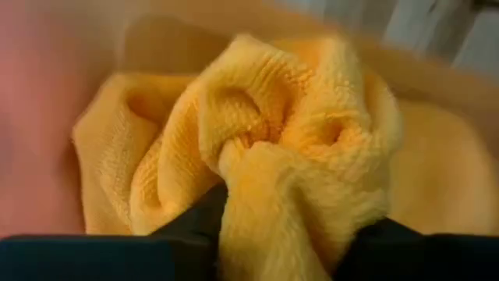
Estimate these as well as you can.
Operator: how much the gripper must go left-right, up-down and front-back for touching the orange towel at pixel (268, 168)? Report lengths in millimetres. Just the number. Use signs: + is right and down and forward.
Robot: -6, -27, -38
